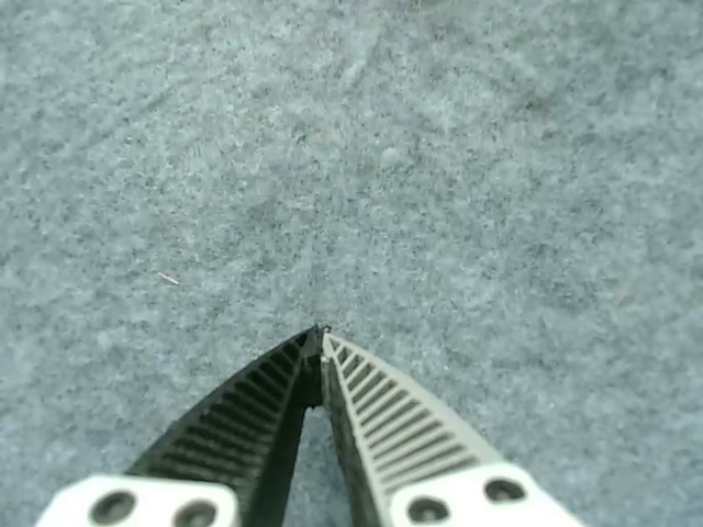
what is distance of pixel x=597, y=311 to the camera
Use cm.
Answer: around 13.1 centimetres
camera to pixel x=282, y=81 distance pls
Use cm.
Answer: around 14.2 centimetres
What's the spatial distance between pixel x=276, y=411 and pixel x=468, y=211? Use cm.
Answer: around 7.4 centimetres
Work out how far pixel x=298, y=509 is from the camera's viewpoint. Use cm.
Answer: around 13.0 centimetres
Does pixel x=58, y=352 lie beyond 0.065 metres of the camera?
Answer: yes
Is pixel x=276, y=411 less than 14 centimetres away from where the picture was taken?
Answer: yes
